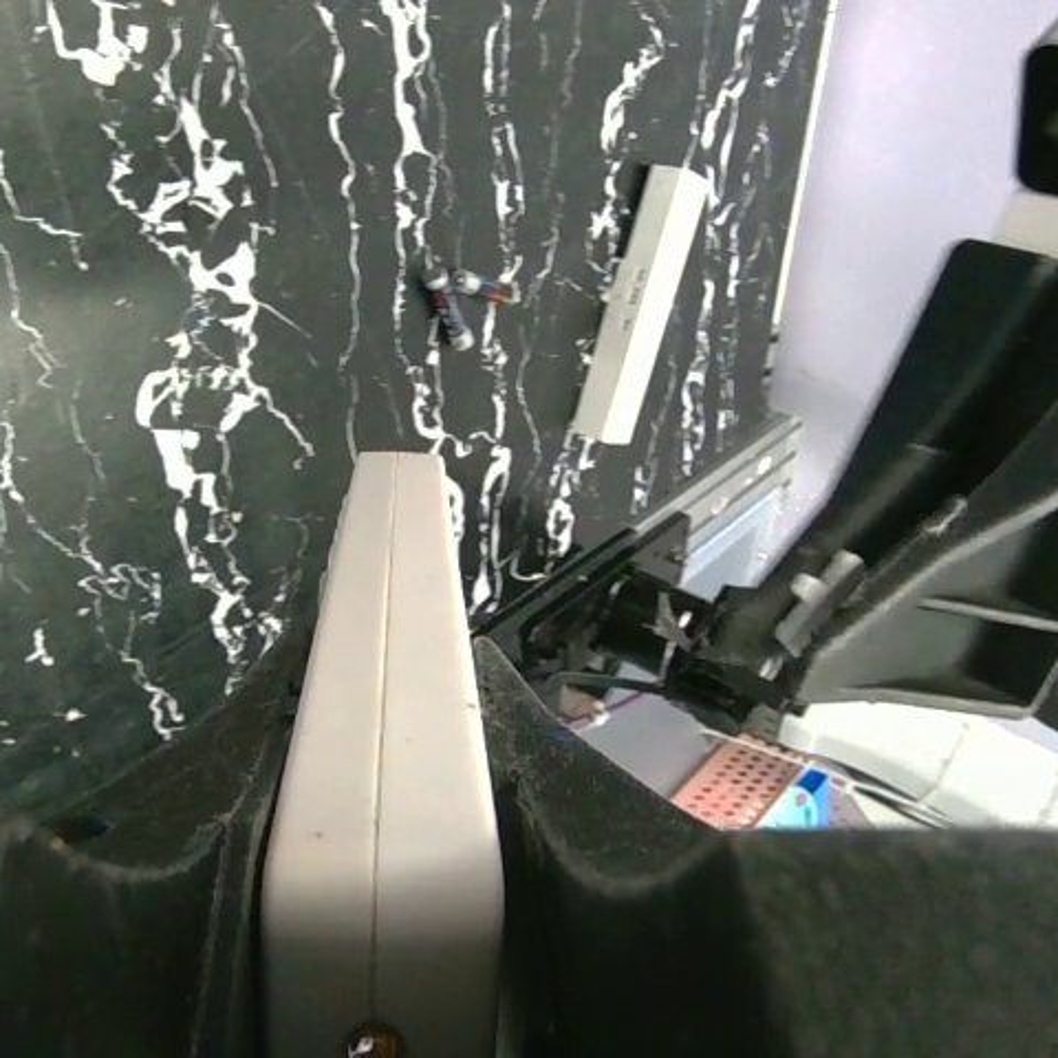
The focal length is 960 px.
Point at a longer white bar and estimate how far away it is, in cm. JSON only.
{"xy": [640, 296], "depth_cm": 52.1}
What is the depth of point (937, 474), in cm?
20.8
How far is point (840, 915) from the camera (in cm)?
3.6
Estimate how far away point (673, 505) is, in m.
0.699
